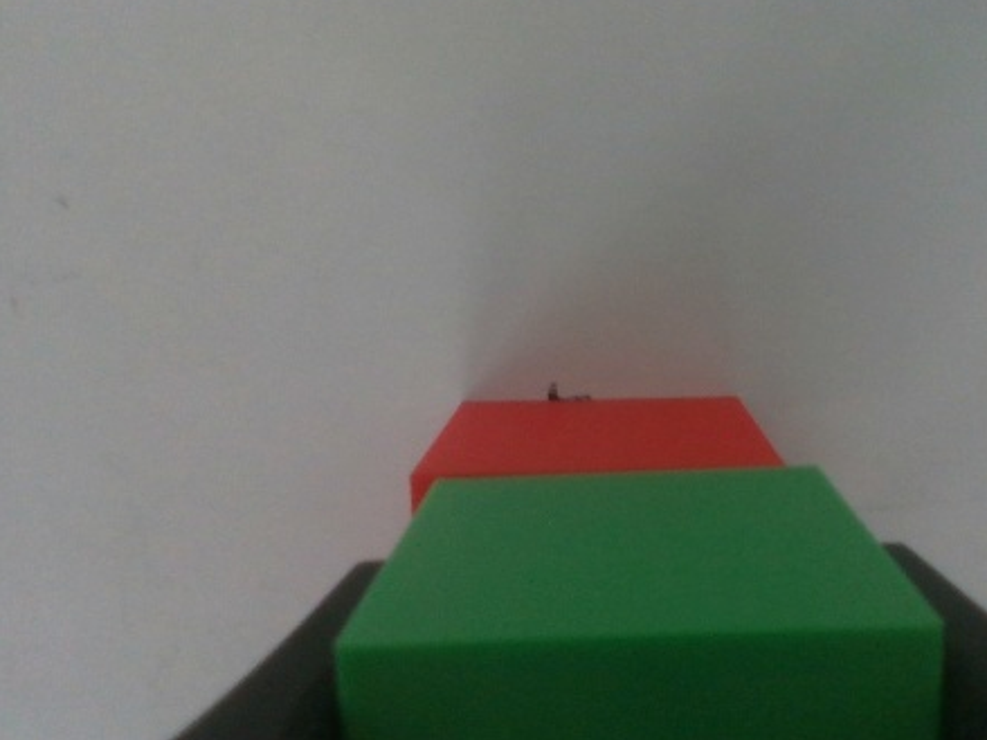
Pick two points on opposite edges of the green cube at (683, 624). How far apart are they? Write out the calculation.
Physical span: about 5.4 cm
Endpoints: (347, 624), (940, 624)
Span in the image = 940 - 347 = 593 px
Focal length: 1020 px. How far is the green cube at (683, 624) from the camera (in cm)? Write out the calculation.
Distance = focal length * physical span / span in the image = 1020 * 5.4 / 593 = 9.3 cm
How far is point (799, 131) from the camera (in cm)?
17.4
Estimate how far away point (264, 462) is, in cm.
17.9
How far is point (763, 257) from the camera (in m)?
0.177
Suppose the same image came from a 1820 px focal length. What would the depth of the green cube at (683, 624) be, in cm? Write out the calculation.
Distance = focal length * physical span / span in the image = 1820 * 5.4 / 593 = 16.6 cm
